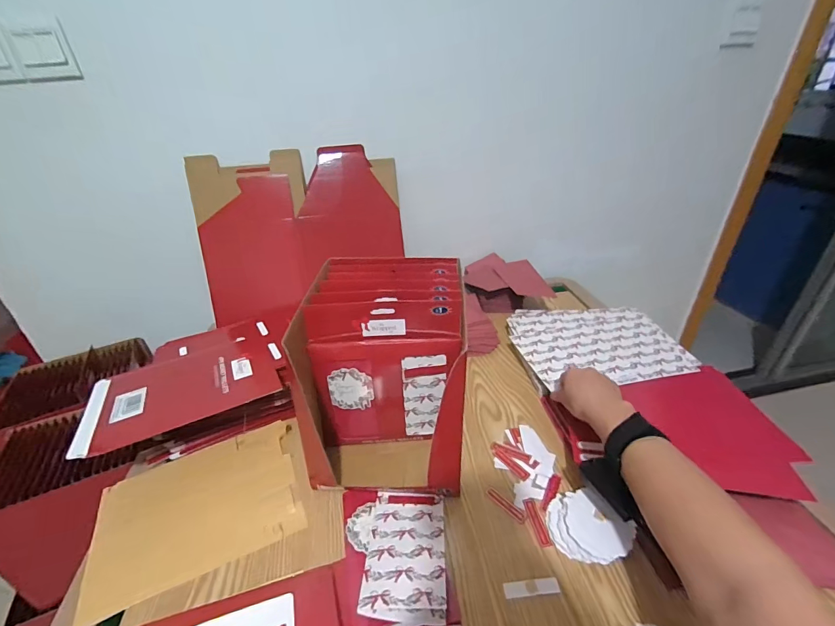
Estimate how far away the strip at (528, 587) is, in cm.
42.0
